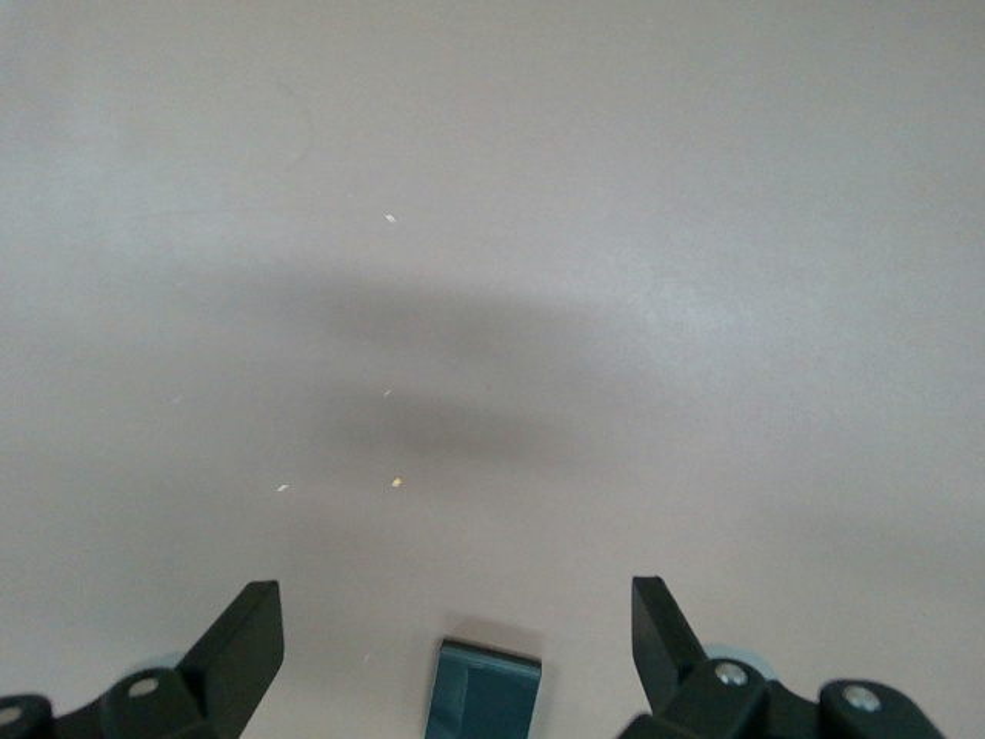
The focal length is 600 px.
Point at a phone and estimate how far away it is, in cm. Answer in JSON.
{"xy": [488, 690], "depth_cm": 40.8}
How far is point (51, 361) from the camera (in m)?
0.429
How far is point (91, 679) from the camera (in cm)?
45.2
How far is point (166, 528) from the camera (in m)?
0.433
